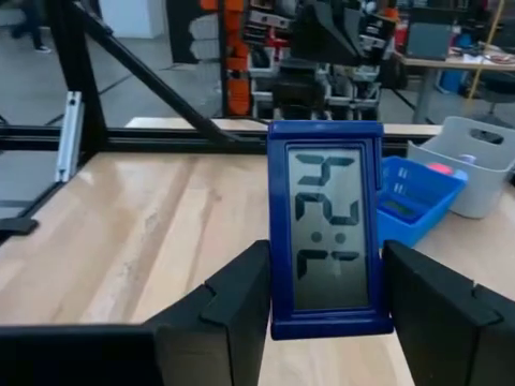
Tell me the actual length of the grey display at (x=325, y=169). I need it in inches.

roughly 1.7 inches

